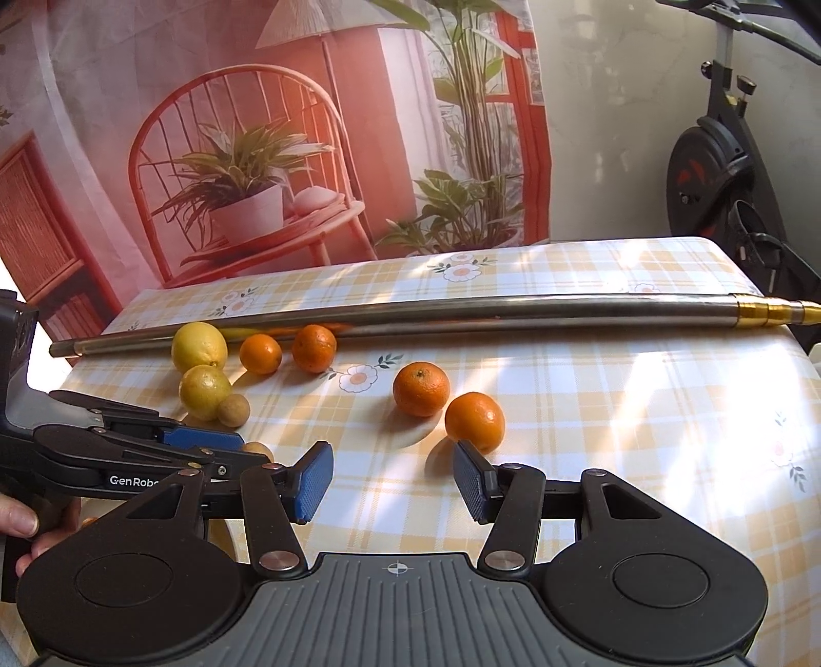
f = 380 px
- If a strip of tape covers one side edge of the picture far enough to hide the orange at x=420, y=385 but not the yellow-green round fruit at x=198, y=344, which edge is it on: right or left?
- right
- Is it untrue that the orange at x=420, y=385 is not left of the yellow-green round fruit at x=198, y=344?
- no
